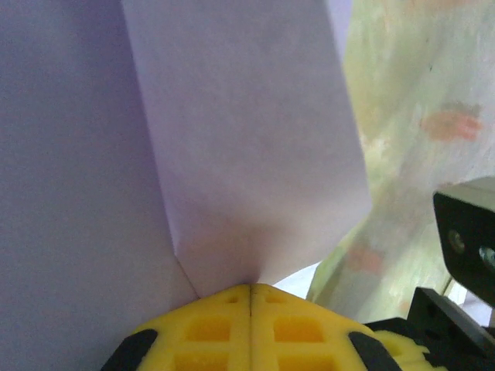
1. How should I move — left/right, up/down — so the gripper aims at the paper at <257, 148> in inches?
0.1 to the right, 1.6 up
2. Tell me the distance from the viewpoint to the paper at <257, 148>. I need it in inches.
3.2
